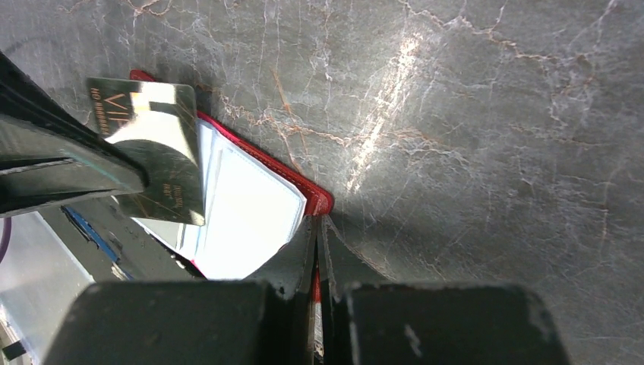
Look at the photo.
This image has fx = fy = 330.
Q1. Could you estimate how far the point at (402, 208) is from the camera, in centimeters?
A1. 13.0 centimeters

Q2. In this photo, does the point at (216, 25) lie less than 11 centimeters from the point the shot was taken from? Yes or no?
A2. no

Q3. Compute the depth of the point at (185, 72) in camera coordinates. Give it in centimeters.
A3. 18.2 centimeters

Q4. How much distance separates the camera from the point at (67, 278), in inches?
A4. 14.5 inches

